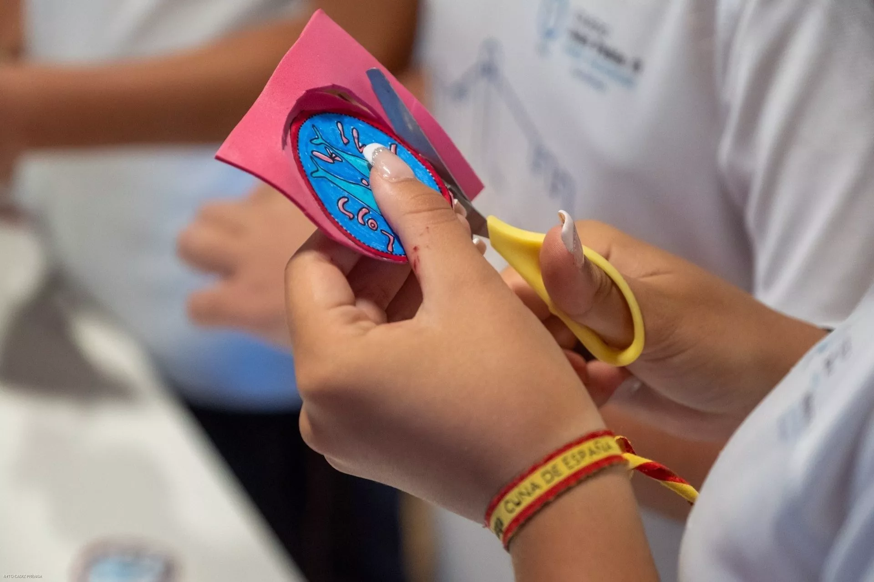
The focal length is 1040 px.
Planning a pinch grasp on the red and yellow bracelet at x=567, y=478: how wide is it, in centimeters?
1.2 cm.
I'd like to know the width of the pink foam paper at x=310, y=93. In centimeters, please.
7.0 cm.
The red and yellow bracelet at x=567, y=478 and the scissors at x=511, y=236: which one is nearer to the camera?
The red and yellow bracelet.
Along whichever side is longest, how long is the blue oval cutout at x=351, y=175, in centimeters?
5.4 cm.
How long is the scissors at x=511, y=236 please, in centimeters?
13.6 cm.
Give the depth of the blue oval cutout at x=351, y=175 relative to the camera. In centimeters, please.
33.2 cm.
